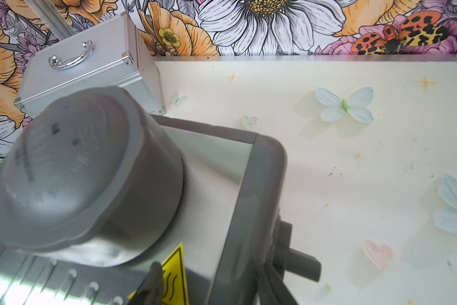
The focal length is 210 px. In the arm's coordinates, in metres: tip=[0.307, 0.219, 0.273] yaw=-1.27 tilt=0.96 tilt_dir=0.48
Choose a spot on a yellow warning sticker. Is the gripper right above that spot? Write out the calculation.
Yellow warning sticker: at (176, 281)
Going straight down, the gripper lands at: (212, 273)
Error right in the image ≈ -0.016 m
Error up in the image ≈ -0.003 m
Image right, in the arm's axes = (cos(yaw), sin(yaw)) = (cos(-1.27), sin(-1.27)) = (0.296, -0.955)
Image up, in the arm's axes = (-sin(yaw), cos(yaw)) = (0.955, 0.296)
Move = error right * image right + error up * image up = -0.016 * (0.296, -0.955) + (-0.003) * (0.955, 0.296) = (-0.008, 0.014) m
Goal = tip + move = (0.307, 0.219) + (-0.008, 0.014) = (0.299, 0.233) m
Length of the move = sqrt((-0.008)^2 + 0.014^2) = 0.016 m
Lined up (within 0.02 m)? 0.016 < 0.02, so yes
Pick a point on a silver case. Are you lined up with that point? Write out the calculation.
Silver case: at (88, 66)
Going straight down, the gripper lands at: (212, 273)
Error right in the image ≈ -0.274 m
Error up in the image ≈ 0.322 m
Image right, in the arm's axes = (cos(yaw), sin(yaw)) = (cos(-1.27), sin(-1.27)) = (0.296, -0.955)
Image up, in the arm's axes = (-sin(yaw), cos(yaw)) = (0.955, 0.296)
Move = error right * image right + error up * image up = -0.274 * (0.296, -0.955) + 0.322 * (0.955, 0.296) = (0.226, 0.357) m
Goal = tip + move = (0.307, 0.219) + (0.226, 0.357) = (0.533, 0.576) m
Length of the move = sqrt(0.226^2 + 0.357^2) = 0.423 m
Lined up (within 0.02 m)? 0.423 >= 0.02, so no
